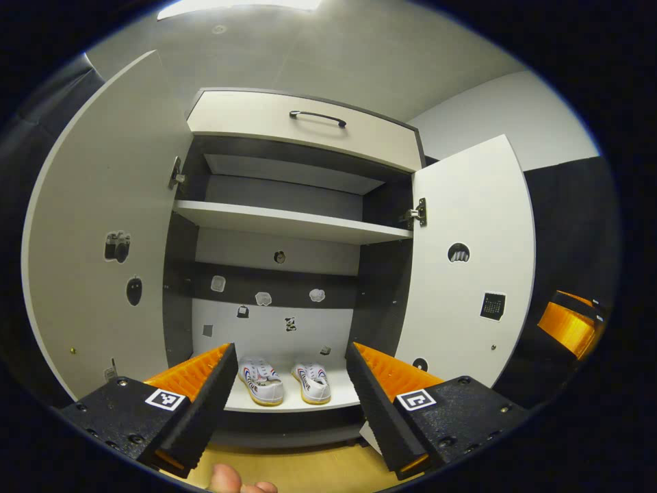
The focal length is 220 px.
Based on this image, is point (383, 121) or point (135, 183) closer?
point (135, 183)

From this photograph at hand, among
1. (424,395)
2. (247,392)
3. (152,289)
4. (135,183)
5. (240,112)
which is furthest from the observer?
(247,392)

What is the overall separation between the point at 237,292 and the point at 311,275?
0.716 feet

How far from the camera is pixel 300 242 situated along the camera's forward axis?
627 mm

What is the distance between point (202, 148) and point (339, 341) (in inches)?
27.76

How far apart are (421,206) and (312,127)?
0.27 meters

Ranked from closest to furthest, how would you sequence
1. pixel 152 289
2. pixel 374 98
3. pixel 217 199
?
pixel 152 289 → pixel 217 199 → pixel 374 98

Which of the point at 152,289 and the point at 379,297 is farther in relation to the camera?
the point at 379,297

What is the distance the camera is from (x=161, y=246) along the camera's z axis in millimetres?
260

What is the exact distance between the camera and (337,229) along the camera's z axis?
0.43 meters

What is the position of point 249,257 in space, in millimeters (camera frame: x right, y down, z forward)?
(-219, 34, 580)

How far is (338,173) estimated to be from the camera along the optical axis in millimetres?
497

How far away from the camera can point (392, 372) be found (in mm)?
98

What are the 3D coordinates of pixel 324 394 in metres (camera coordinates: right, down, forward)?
(0.007, 0.362, 0.372)

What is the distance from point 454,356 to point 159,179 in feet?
1.75

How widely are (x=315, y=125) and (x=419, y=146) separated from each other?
9.83 inches

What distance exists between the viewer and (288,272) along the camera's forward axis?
609mm

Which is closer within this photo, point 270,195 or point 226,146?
point 226,146

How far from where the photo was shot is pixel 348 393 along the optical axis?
429 mm

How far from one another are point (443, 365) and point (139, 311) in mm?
468

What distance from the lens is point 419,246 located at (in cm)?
40.7

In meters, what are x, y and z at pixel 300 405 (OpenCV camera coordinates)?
(-0.045, 0.404, 0.367)

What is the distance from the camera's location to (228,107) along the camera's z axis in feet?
1.03
